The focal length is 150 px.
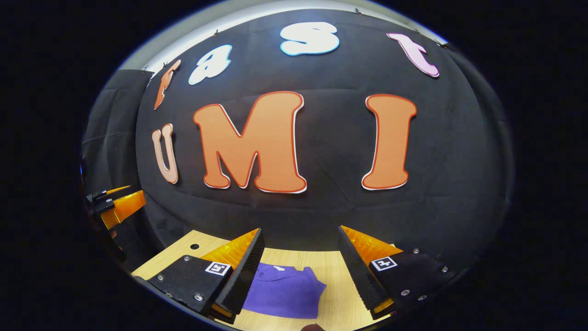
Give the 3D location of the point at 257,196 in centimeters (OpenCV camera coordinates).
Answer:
(-11.4, 9.1, 43.3)

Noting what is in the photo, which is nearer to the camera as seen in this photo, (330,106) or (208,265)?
(208,265)

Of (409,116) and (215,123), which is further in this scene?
(215,123)

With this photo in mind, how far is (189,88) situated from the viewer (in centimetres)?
34.4

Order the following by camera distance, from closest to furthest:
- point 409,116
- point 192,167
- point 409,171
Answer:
1. point 409,116
2. point 409,171
3. point 192,167

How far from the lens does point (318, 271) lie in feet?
1.428

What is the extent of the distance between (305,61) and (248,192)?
17.67 inches

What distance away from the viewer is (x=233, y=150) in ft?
1.237

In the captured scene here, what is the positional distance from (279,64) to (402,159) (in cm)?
43.5

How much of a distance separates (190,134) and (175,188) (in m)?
0.336

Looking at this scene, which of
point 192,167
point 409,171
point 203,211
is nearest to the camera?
point 409,171

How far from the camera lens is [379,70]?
0.250m

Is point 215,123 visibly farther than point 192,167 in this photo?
No

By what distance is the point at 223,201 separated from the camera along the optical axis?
47.1 centimetres

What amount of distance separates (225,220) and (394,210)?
0.633 m

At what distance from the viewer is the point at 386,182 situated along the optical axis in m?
0.359

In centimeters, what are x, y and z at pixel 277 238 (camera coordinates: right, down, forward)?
(-7.0, 30.5, 52.5)

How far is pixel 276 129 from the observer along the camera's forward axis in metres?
0.340

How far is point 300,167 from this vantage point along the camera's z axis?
0.372m

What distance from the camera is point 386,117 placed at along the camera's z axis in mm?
291

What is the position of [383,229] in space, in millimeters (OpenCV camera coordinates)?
(329, 249, 438)

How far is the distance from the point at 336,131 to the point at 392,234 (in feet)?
1.677

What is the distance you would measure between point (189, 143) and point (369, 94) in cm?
56.4
